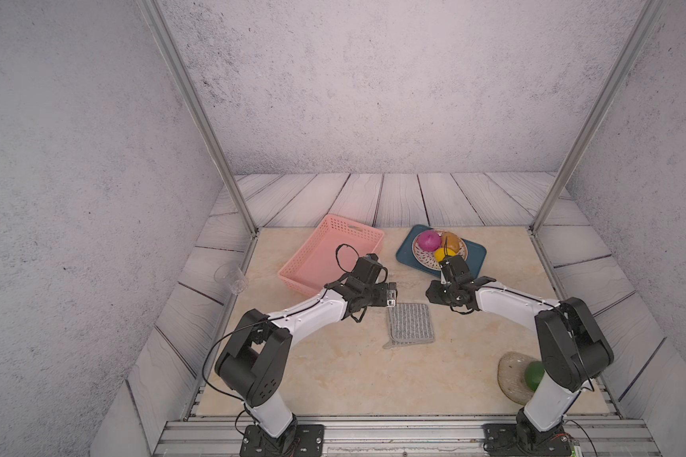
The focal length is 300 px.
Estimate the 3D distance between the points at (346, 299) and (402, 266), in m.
0.50
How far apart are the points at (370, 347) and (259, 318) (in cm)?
49.5
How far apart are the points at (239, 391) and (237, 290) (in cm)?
65.0
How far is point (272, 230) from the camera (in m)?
1.26
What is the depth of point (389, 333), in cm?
92.1
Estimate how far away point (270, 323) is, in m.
0.49
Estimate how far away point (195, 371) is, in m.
0.90
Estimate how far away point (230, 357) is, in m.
0.48
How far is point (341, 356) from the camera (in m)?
0.89
